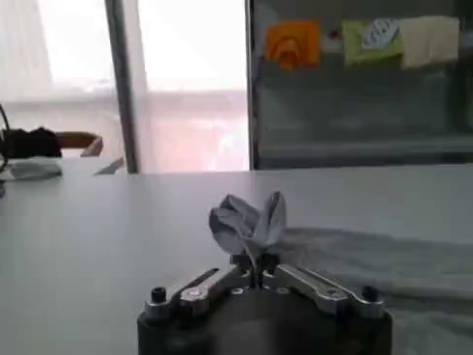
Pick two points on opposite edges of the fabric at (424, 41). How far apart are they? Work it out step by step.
True span: about 18.4 cm
Edges: (403, 43), (457, 39)
Span in the image = sqrt((457 - 403)^2 + (43 - 39)^2) = 54 px
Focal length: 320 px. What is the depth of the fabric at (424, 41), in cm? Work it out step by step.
Distance from the camera = focal length * true span / span in the image = 320 * 18.4 / 54 = 109.0 cm
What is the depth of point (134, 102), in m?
1.748
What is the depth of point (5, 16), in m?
1.657
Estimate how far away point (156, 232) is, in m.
0.392
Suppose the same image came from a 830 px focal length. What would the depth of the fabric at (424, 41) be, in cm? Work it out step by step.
Distance from the camera = focal length * true span / span in the image = 830 * 18.4 / 54 = 282.8 cm
